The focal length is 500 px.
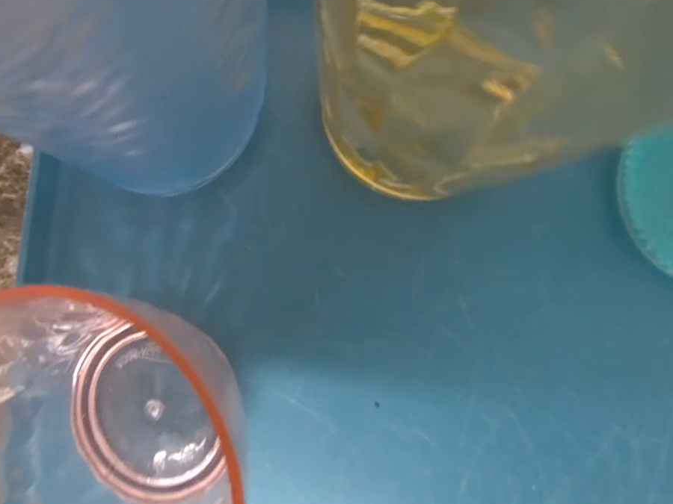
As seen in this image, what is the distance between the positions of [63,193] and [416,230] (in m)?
0.116

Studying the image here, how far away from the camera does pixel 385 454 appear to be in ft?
0.532

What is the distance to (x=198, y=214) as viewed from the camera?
0.526 feet

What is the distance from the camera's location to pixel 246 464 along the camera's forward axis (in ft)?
0.512

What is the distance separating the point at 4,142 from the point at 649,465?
0.225 m

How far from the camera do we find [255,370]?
159 mm

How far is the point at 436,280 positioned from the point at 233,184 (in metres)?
0.068

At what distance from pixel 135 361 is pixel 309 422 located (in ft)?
0.192

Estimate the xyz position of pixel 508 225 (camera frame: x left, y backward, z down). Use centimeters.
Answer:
(-4.8, -17.1, -0.7)

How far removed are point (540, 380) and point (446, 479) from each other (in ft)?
0.128

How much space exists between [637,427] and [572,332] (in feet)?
0.100

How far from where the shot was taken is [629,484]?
0.559ft

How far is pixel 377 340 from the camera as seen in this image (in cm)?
16.4

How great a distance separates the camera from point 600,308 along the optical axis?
17.3 centimetres

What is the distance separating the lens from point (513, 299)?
0.170 m

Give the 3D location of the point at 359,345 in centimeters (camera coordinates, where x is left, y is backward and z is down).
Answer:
(-0.6, -16.4, 2.7)

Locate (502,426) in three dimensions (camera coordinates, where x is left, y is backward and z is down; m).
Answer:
(-0.047, -0.167, 0.049)

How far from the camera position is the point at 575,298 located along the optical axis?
0.564 feet
